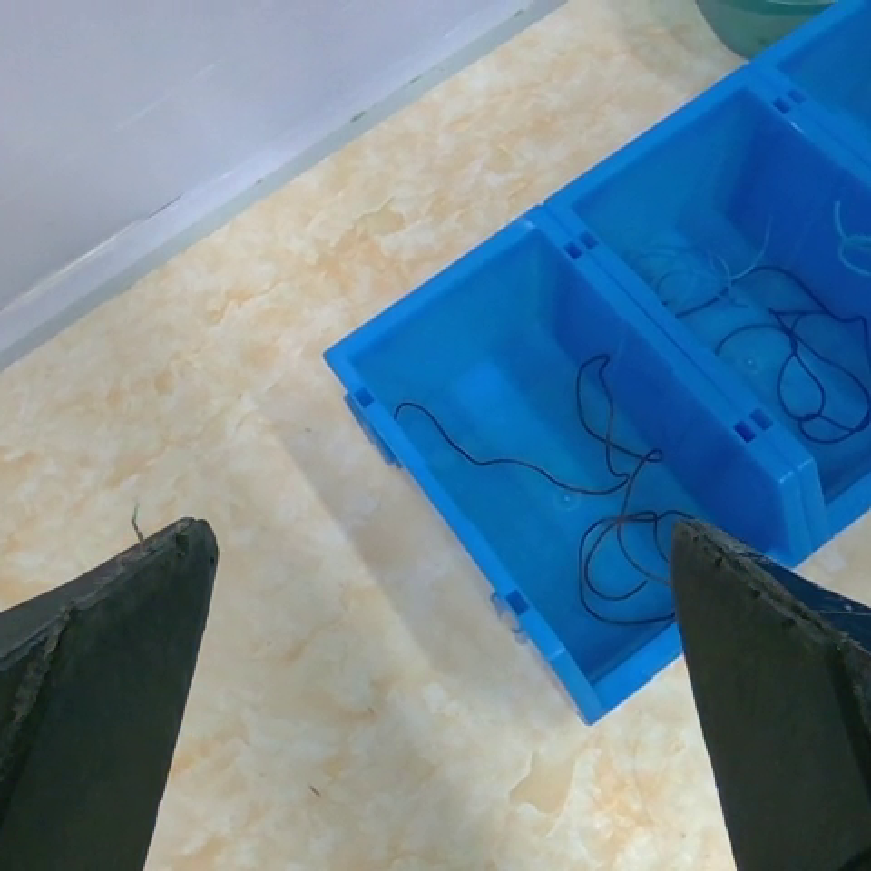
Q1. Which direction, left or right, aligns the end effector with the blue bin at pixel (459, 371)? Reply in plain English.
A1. The blue bin at pixel (459, 371) lies to the gripper's right.

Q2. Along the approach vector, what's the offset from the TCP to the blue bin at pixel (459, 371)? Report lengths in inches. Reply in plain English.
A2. The remaining forward travel before the fingers are even with the blue bin at pixel (459, 371) is 11.5 inches.

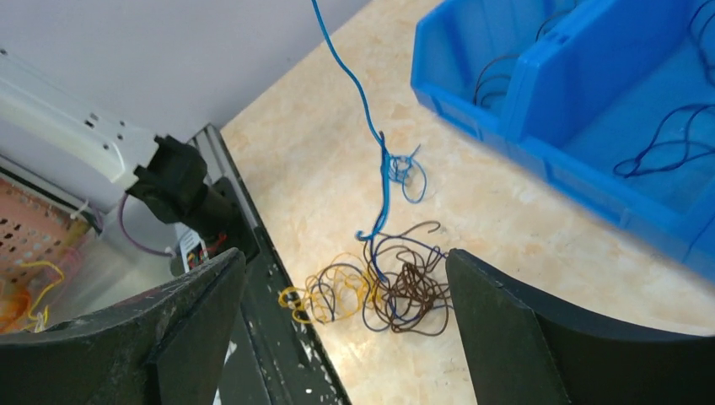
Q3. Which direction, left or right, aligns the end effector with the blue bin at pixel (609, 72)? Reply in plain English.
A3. The blue bin at pixel (609, 72) lies to the gripper's right.

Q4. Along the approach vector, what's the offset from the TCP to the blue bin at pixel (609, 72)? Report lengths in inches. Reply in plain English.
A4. The remaining forward travel before the fingers are even with the blue bin at pixel (609, 72) is 8.5 inches.

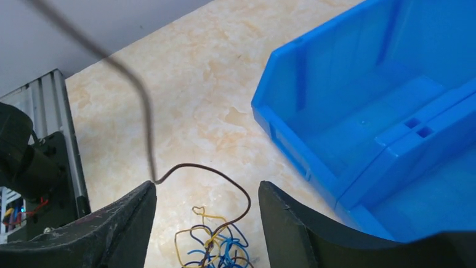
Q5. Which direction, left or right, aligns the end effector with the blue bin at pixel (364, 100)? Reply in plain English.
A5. The blue bin at pixel (364, 100) lies to the gripper's right.

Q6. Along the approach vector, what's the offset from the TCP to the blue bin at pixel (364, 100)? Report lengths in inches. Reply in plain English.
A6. The remaining forward travel before the fingers are even with the blue bin at pixel (364, 100) is 7.7 inches.

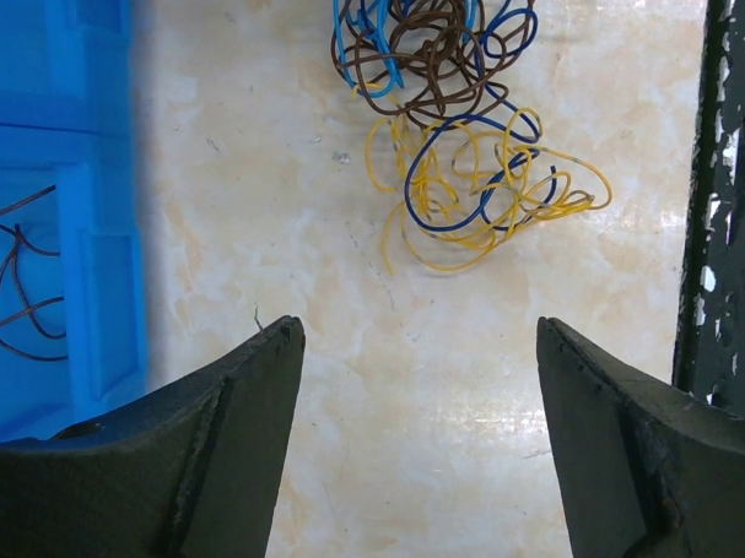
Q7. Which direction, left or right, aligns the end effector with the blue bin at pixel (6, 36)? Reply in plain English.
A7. The blue bin at pixel (6, 36) lies to the gripper's left.

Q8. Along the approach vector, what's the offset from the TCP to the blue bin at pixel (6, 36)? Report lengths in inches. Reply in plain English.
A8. The remaining forward travel before the fingers are even with the blue bin at pixel (6, 36) is 6.8 inches.

